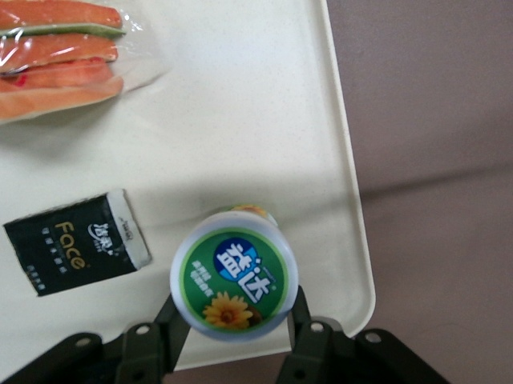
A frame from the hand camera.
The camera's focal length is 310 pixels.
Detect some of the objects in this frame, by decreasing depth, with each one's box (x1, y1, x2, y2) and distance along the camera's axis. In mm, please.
1. white tray: [0, 0, 375, 379]; 199 mm
2. black tissue packet: [4, 190, 151, 296]; 191 mm
3. orange packaged food: [0, 0, 123, 122]; 151 mm

